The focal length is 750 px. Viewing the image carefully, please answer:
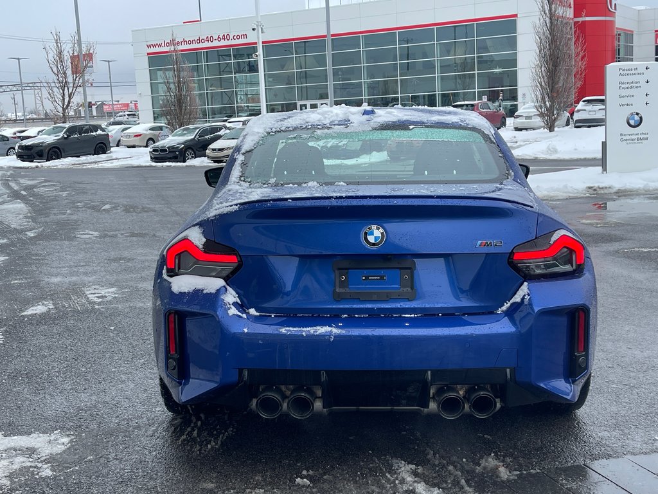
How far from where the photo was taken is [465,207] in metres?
3.18

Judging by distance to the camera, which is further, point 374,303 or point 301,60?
point 301,60

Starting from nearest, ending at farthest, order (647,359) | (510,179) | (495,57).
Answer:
(510,179) → (647,359) → (495,57)

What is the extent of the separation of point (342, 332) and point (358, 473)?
26.5 inches

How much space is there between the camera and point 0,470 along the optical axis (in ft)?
11.0

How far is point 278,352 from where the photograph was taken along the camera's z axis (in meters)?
3.11

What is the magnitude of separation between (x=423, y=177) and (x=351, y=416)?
51.3 inches

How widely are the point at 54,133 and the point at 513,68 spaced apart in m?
29.8

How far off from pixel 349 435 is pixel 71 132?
3328cm

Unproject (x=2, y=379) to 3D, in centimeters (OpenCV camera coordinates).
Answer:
(-203, 82, 466)

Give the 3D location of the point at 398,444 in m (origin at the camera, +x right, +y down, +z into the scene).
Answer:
(0.33, 0.94, 3.58)

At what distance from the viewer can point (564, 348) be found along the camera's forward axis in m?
3.23

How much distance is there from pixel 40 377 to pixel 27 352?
0.64 meters

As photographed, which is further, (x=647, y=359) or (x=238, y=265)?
(x=647, y=359)

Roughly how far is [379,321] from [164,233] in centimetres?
835

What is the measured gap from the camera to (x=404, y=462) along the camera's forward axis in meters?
3.38

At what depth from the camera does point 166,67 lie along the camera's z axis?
5634 cm

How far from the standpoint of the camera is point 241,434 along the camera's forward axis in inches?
146

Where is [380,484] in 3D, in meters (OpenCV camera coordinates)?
(0.22, 1.00, 3.18)

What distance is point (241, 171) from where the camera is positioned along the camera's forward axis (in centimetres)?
400

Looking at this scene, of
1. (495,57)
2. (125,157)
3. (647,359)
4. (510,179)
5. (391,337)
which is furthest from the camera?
(495,57)

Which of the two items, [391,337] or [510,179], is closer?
[391,337]

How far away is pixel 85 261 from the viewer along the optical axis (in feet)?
29.5
